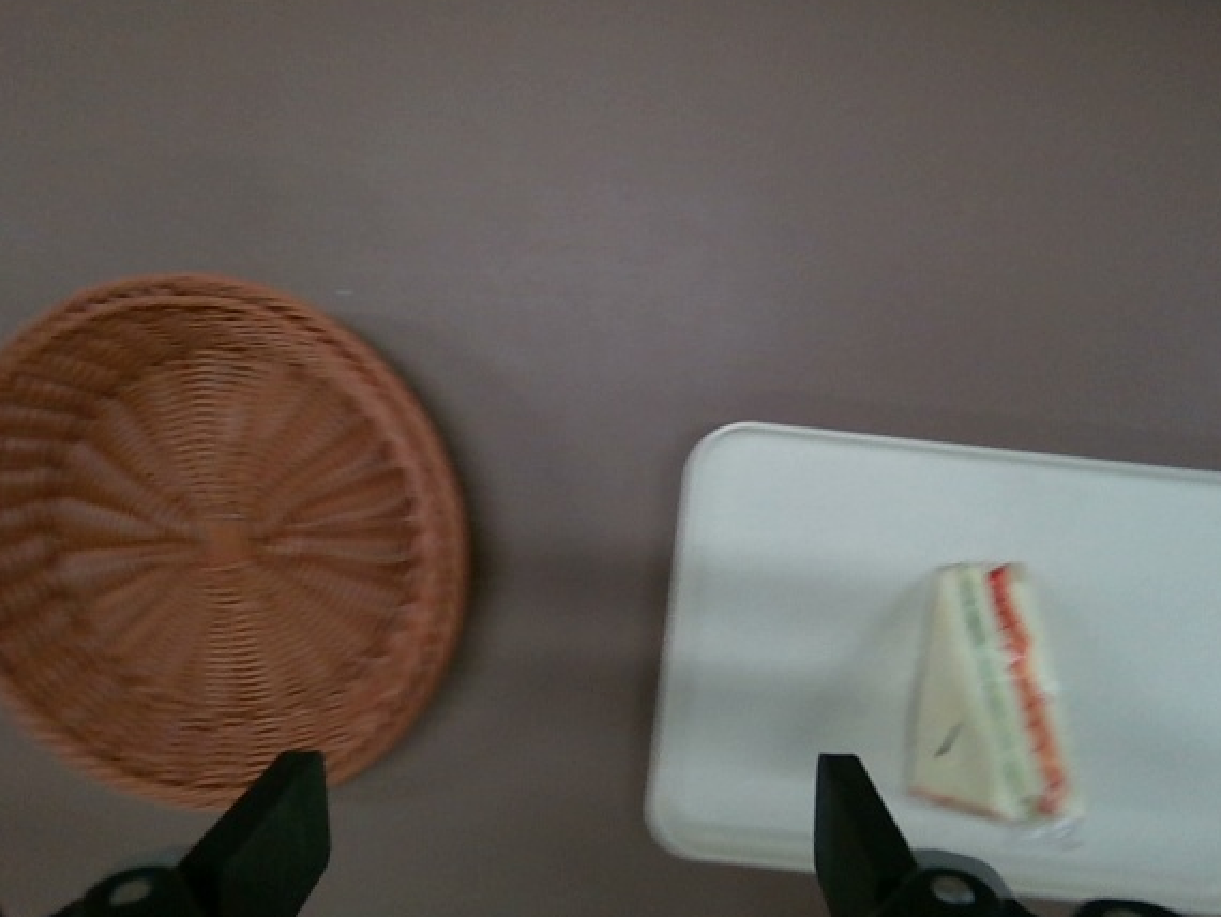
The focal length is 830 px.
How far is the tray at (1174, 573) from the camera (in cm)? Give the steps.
Real size ≈ 24.6 cm
Edges: (969, 854), (1012, 454)
Size in the image = √((1012 - 969)² + (854 - 454)²) = 402 px
Distance = focal length · real size / size in the image = 830 · 24.6 / 402 = 50.8 cm
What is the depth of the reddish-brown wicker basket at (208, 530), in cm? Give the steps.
Real size ≈ 28.9 cm
Edges: (207, 277), (207, 806)
Size in the image = 806 - 277 = 529 px
Distance = focal length · real size / size in the image = 830 · 28.9 / 529 = 45.3 cm
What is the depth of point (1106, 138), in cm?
45.8
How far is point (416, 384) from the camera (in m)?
0.485
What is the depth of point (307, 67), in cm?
46.6
